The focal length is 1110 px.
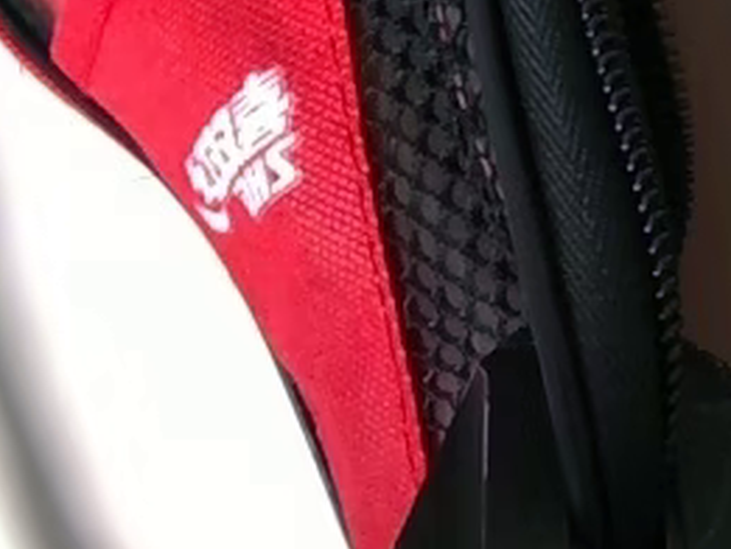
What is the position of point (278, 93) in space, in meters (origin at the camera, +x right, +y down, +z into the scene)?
(-0.010, -0.022, 0.139)

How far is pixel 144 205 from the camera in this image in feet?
0.828

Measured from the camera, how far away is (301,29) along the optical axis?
5.24 inches

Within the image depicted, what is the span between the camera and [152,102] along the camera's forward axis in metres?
0.165

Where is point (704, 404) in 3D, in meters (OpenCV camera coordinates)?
(0.033, 0.012, 0.103)

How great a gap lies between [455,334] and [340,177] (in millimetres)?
24

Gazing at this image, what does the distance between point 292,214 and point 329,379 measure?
2.4 cm

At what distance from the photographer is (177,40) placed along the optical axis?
155 mm

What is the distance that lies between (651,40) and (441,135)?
0.088 ft

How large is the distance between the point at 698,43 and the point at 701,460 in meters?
0.063

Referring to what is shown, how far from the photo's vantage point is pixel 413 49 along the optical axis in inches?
4.78

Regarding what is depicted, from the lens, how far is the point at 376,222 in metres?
0.132

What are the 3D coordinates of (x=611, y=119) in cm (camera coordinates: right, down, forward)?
(2.1, -1.3, 9.1)

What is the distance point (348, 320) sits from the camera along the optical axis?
14.2 cm

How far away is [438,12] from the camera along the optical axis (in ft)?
0.386

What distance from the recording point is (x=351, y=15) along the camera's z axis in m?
0.127

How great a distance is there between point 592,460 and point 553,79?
33mm
